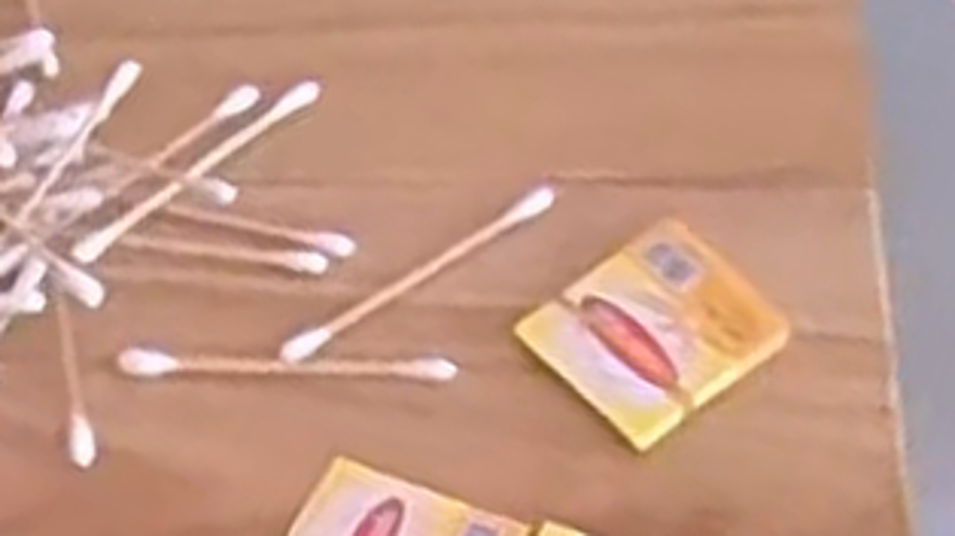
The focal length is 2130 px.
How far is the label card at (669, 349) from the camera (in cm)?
46.1
